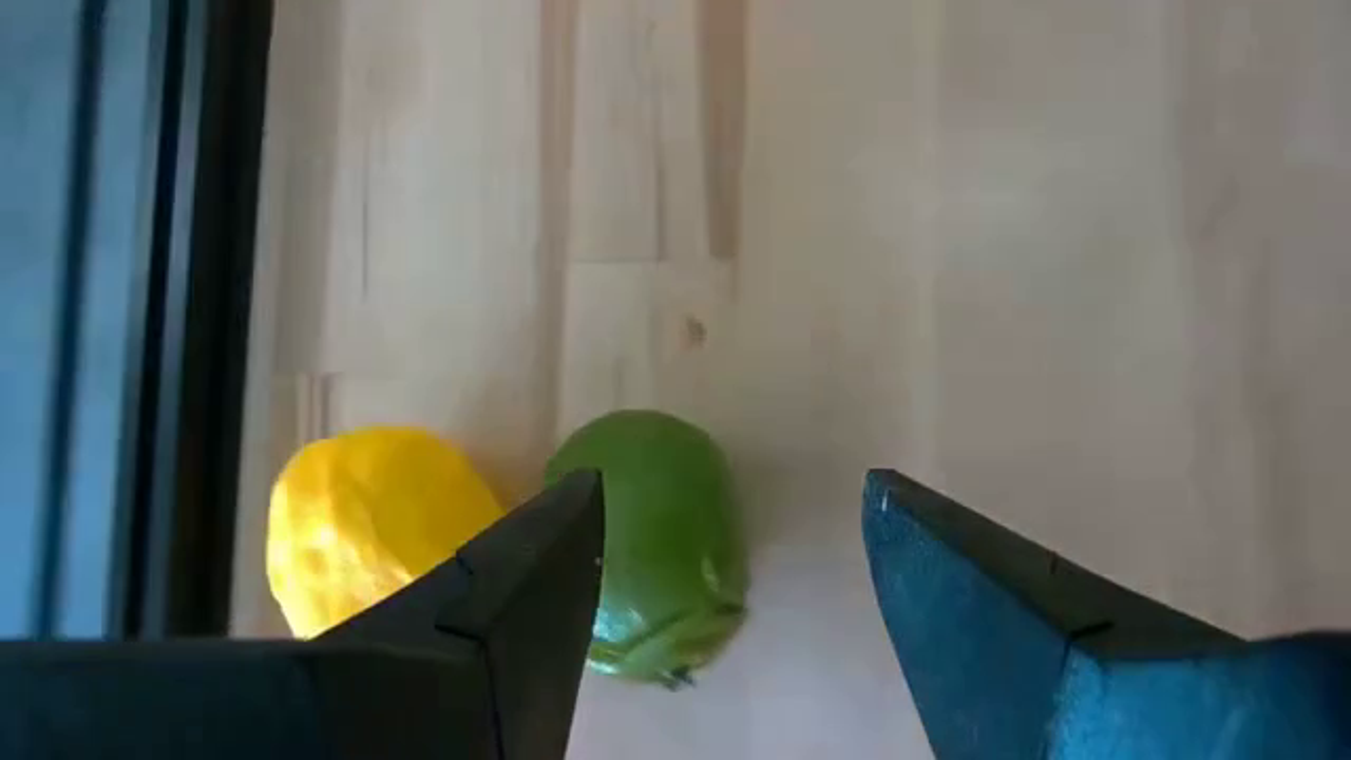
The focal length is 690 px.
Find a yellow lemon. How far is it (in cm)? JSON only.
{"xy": [376, 528], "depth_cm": 12.8}
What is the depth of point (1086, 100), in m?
0.141
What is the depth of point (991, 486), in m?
0.143
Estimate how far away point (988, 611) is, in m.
0.071
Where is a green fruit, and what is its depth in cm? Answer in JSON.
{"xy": [651, 545], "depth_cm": 12.2}
